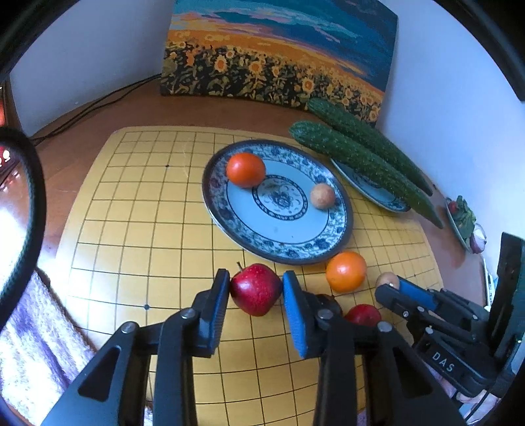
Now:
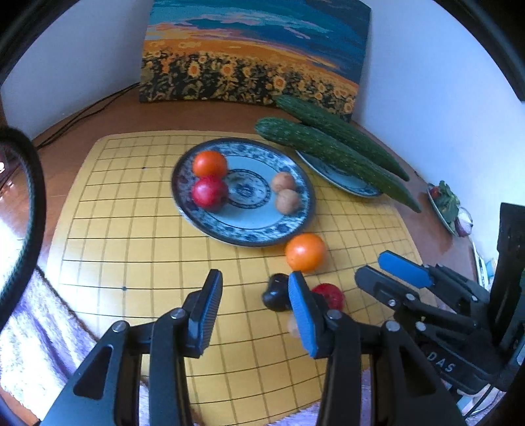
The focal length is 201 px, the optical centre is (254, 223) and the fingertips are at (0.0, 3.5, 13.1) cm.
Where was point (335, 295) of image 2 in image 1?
[374, 315]
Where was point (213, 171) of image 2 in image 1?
[250, 176]
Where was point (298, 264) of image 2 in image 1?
[339, 284]
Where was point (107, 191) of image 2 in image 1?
[125, 190]
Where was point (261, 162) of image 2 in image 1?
[296, 169]
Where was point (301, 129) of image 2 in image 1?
[338, 137]
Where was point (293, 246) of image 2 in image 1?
[336, 265]
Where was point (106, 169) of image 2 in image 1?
[124, 165]
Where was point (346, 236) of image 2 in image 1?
[378, 252]
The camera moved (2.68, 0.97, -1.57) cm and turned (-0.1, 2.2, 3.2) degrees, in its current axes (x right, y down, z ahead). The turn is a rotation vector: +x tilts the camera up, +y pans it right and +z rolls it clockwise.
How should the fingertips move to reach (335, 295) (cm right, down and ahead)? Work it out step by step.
Match in image 1: (374, 315)
Lens distortion: too large to triangulate
Depth by eye ≈ 13.7 cm
Right of the camera ≈ 6.2 cm
Down from the camera ≈ 5.4 cm
Offset = (right, down, depth) − fingertips = (6.2, 5.4, 13.7) − (0.0, 3.5, 13.1) = (6.2, 1.9, 0.6) cm
Between the fingers? no
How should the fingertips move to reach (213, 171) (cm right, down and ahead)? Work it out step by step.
Match in image 1: (250, 176)
Lens distortion: small
Without the rotation = (250, 176) rotated by (0.1, -2.2, -3.2) degrees = (240, 176)
Disparity in x = 240 − 213 = 27 px
Pixels from centre = 240 − 254 = -14 px
Depth = (focal length × move right − pixels from centre × move ahead) ÷ disparity = (201 × 2.68 − (-14) × (-1.57)) ÷ 27 = (538.68 − 21.98) ÷ 27 = 516.7 ÷ 27 = 19.1 cm
Right of the camera ≈ -4.1 cm
Down from the camera ≈ -5.2 cm
Offset = (right, down, depth) − fingertips = (-4.1, -5.2, 19.1) − (0.0, 3.5, 13.1) = (-4.1, -8.7, 6.0) cm
Between the fingers? no
